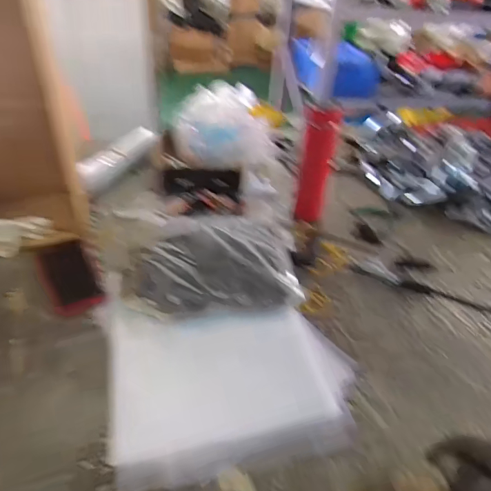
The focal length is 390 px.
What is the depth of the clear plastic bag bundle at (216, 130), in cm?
89.2
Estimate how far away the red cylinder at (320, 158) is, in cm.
76.5
